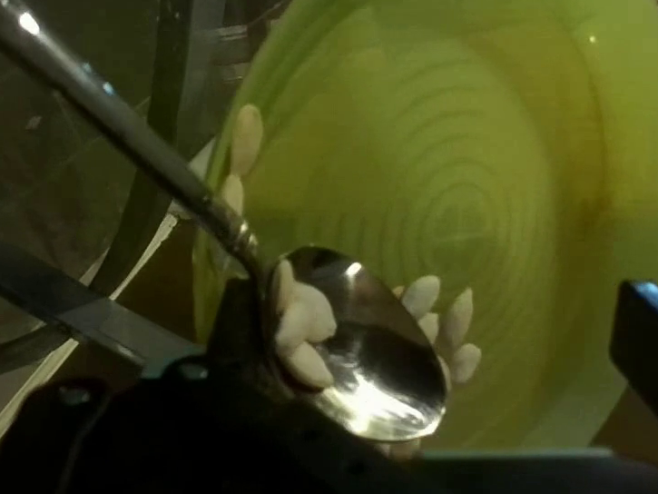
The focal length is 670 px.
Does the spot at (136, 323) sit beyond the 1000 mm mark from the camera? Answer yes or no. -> no
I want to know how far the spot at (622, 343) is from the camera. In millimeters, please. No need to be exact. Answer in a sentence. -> In camera coordinates, the spot at (622, 343) has a depth of 159 mm.
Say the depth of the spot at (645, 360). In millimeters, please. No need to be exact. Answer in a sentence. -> In camera coordinates, the spot at (645, 360) has a depth of 147 mm.
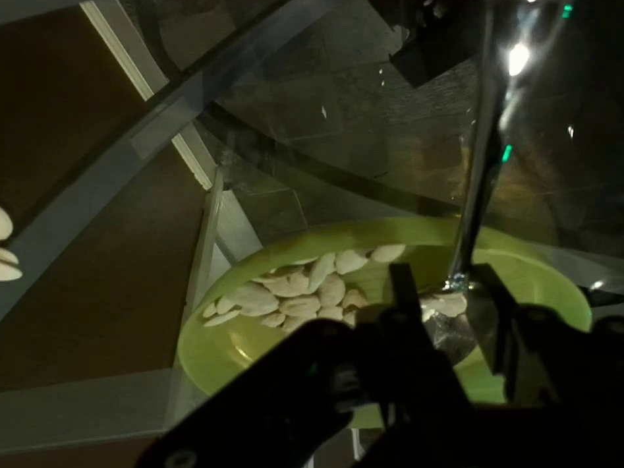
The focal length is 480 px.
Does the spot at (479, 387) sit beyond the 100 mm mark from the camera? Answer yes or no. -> yes
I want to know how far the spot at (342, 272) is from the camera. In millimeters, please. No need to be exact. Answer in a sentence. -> In camera coordinates, the spot at (342, 272) has a depth of 192 mm.
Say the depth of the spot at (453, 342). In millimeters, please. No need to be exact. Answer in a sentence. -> In camera coordinates, the spot at (453, 342) has a depth of 218 mm.
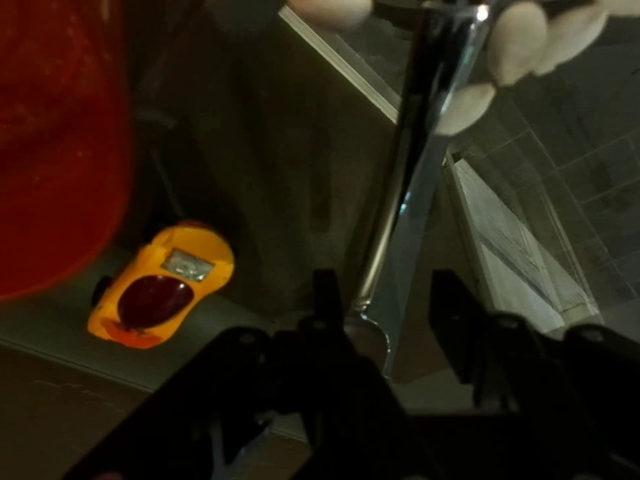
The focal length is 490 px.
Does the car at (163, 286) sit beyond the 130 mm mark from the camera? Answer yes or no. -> yes
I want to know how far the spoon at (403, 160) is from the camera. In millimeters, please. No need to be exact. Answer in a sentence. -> In camera coordinates, the spoon at (403, 160) has a depth of 133 mm.
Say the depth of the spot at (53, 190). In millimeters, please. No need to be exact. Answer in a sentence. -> In camera coordinates, the spot at (53, 190) has a depth of 117 mm.
